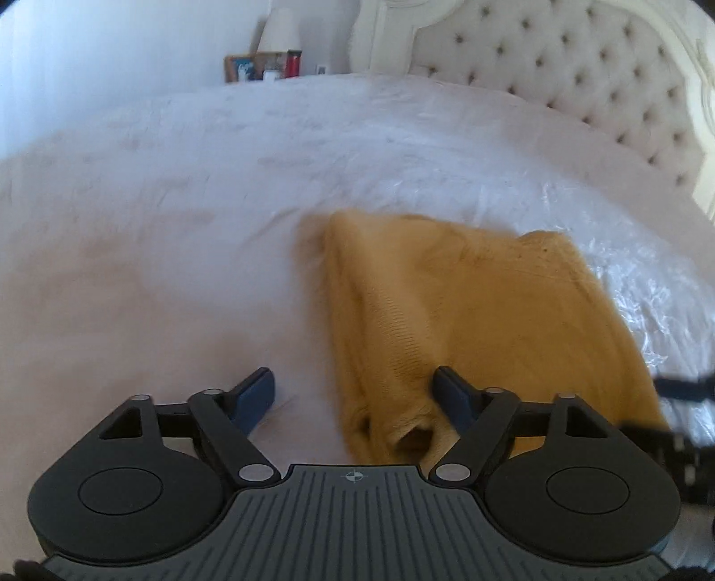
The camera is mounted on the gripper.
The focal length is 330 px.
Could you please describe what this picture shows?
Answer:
A mustard-coloured piece of fabric lies on a pale, shiny bed covering in front of a tufted headboard, with black gripper parts in the foreground.
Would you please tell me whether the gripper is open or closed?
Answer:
It appears to be open.
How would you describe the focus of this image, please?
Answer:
Somewhat soft, with a blurry background.
Looking at this photo, what's the depth of the spot at <347, 461>? In cm, please. No need to be exact. Return JSON.
Answer:
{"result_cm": 14}
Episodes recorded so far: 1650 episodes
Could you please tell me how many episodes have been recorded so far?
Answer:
1650 episodes
